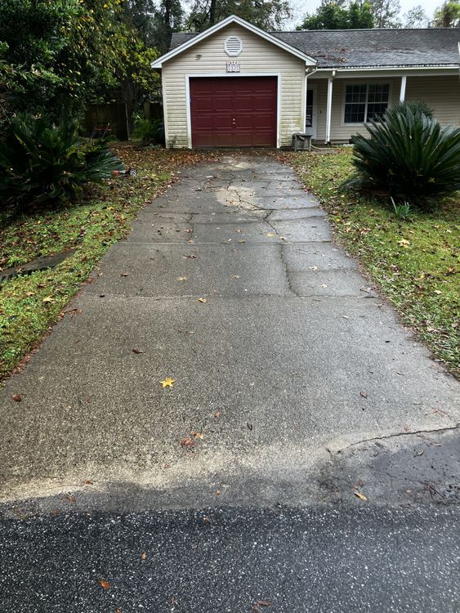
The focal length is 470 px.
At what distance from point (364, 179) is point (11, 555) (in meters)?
9.00

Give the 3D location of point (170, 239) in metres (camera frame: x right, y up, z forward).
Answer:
(-0.97, 1.09, 7.64)

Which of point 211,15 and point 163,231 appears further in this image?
point 211,15

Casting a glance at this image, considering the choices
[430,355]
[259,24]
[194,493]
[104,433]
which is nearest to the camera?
[194,493]

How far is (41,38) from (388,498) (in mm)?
10638

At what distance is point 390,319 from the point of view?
496cm

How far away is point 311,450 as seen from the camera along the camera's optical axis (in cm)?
306

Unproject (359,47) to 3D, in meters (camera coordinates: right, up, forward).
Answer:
(5.50, 11.02, 19.94)

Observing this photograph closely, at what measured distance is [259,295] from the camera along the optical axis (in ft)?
18.4

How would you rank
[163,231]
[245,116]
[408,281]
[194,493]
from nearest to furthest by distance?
[194,493]
[408,281]
[163,231]
[245,116]

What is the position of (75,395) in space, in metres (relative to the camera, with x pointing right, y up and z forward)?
(-1.20, -0.70, 3.63)

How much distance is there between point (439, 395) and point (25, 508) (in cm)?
297

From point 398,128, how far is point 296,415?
7.13 metres

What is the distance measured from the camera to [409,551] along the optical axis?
2.32 metres

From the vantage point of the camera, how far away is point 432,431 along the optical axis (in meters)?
3.22

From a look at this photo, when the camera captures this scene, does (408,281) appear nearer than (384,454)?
No

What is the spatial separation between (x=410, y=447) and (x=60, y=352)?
3.02 meters

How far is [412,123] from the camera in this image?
28.2 ft

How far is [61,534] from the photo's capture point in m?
2.43

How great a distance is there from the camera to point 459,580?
2180mm

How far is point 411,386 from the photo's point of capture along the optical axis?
12.3 ft

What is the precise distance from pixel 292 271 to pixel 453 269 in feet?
6.92
